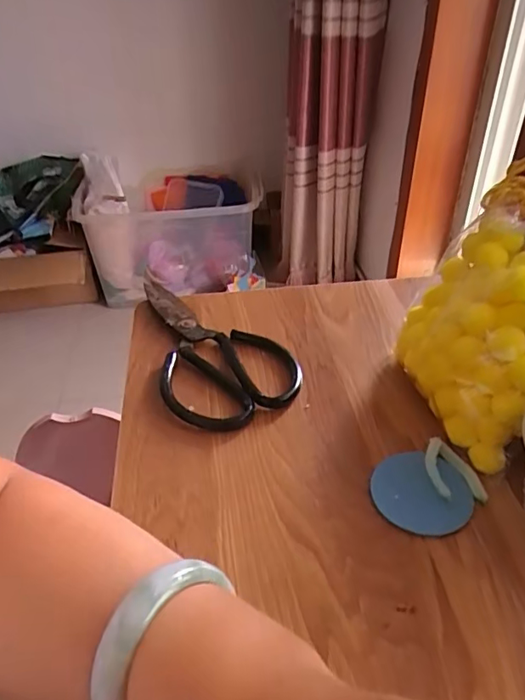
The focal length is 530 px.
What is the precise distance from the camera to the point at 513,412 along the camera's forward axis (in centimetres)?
30.3

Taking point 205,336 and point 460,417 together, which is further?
point 205,336

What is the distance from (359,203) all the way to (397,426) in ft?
3.930

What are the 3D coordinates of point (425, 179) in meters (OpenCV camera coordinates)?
(0.358, -0.375, 1.167)

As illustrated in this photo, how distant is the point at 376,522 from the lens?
304 millimetres

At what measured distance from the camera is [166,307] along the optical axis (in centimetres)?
45.8

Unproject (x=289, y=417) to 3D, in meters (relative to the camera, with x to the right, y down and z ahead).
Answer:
(0.019, 0.047, 0.368)

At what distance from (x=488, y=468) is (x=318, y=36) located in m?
1.055

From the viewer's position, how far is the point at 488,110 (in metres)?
1.014

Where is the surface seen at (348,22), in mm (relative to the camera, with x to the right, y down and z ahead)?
(173, -655, 1060)

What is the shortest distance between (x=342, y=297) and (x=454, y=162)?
2.714ft

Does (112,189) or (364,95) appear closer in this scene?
(364,95)

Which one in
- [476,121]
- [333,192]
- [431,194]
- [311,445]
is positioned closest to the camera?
[311,445]

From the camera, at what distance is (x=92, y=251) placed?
5.041 feet

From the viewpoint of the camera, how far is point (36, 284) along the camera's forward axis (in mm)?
1520

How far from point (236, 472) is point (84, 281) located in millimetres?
1345

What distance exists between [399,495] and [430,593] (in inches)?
2.22

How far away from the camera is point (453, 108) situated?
1.042 metres

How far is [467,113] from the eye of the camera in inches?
41.20

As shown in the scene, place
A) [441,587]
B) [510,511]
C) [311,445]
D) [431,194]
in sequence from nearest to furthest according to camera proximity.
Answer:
[441,587], [510,511], [311,445], [431,194]

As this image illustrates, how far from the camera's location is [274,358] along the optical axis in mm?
415

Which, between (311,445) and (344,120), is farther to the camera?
(344,120)

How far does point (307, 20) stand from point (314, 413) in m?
0.973
